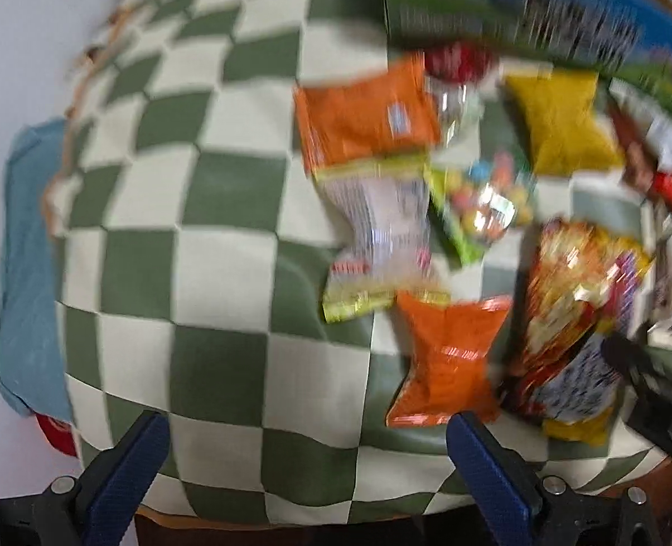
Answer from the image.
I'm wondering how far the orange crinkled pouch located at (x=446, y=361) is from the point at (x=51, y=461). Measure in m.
1.010 meters.

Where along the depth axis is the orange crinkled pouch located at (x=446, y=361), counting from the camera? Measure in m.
0.209 meters.

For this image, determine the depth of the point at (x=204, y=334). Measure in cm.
24.2 centimeters.

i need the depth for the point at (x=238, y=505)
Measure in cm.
25.8 centimeters.

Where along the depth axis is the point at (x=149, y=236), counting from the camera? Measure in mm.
253 millimeters.

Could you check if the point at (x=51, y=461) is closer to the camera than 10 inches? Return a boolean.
False

